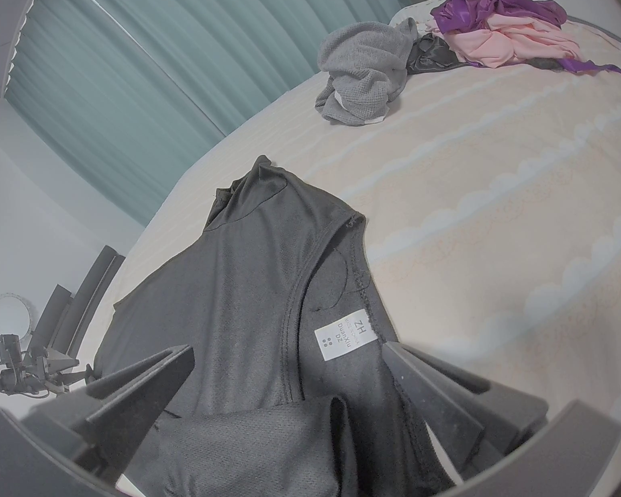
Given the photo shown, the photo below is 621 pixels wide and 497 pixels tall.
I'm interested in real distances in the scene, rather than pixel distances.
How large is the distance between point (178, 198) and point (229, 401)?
2.705ft

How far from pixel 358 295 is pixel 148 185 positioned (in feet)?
7.63

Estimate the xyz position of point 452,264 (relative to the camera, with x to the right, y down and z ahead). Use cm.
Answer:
(8.4, 1.0, 11.2)

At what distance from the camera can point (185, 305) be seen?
0.726ft

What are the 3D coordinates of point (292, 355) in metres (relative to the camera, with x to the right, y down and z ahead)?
(-0.010, 0.068, 0.124)

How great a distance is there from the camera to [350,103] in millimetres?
245

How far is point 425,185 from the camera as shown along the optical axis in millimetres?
153

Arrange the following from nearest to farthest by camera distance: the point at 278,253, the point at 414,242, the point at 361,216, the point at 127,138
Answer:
the point at 414,242 < the point at 361,216 < the point at 278,253 < the point at 127,138

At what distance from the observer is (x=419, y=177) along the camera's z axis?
15.9 cm

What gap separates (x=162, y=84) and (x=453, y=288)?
184.9cm

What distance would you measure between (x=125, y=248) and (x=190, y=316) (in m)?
2.47

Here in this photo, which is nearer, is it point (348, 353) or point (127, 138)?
point (348, 353)

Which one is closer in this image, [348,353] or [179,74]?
[348,353]

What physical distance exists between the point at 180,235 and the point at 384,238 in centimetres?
42.1

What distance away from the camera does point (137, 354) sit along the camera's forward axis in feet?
0.71

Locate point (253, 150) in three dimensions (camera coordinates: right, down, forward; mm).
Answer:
(-139, -247, 482)

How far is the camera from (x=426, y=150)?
0.17 m

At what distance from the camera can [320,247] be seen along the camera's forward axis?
0.531 feet

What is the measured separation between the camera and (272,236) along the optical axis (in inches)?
8.21

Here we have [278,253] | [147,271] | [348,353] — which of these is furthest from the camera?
[147,271]

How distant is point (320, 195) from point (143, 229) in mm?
2718

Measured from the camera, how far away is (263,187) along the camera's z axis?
0.932ft

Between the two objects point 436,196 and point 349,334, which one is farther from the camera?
point 436,196
